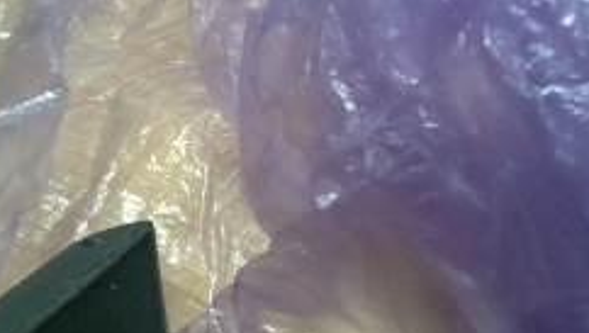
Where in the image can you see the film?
[534, 185]

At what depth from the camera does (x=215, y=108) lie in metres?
0.11

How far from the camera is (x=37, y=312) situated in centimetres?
6.5

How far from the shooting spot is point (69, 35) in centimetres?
14.7

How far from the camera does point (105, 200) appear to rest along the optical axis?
11.5 cm

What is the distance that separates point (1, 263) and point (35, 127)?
0.03 metres

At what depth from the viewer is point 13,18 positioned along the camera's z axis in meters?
0.15

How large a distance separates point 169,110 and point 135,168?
1.6 cm

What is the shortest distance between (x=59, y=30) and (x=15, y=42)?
0.036 ft

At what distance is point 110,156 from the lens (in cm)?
12.5

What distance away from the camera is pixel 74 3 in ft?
0.49

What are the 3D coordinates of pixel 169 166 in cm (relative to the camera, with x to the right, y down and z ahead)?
(-2.7, 0.0, 12.3)

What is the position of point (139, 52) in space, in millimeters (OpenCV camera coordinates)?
(-38, -28, 141)

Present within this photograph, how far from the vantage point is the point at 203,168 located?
0.10 m
